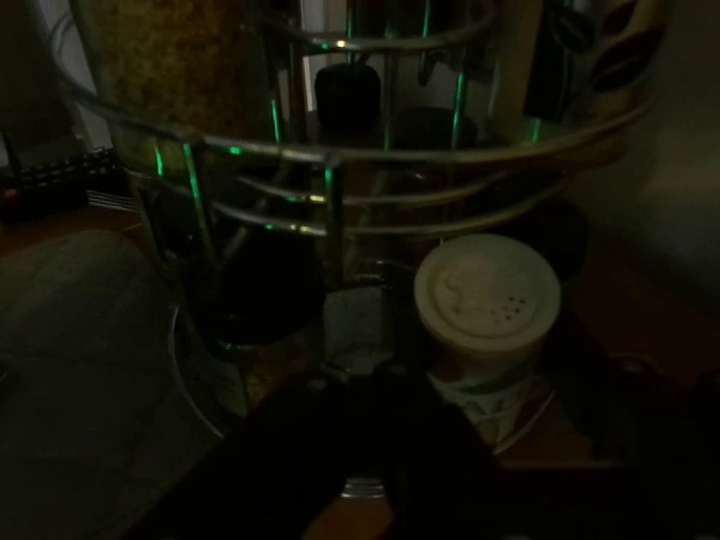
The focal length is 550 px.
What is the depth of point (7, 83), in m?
1.71
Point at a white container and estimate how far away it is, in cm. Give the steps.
Pixel: (487, 283)
Edge pixels: (418, 310), (537, 355)
Span in the image = sqrt((537 - 418)^2 + (355 - 310)^2) = 127 px
True span: about 3.3 cm
Depth = focal length * true span / span in the image = 550 * 3.3 / 127 = 14.3 cm
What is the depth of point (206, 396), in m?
0.24
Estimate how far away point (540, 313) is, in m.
0.15
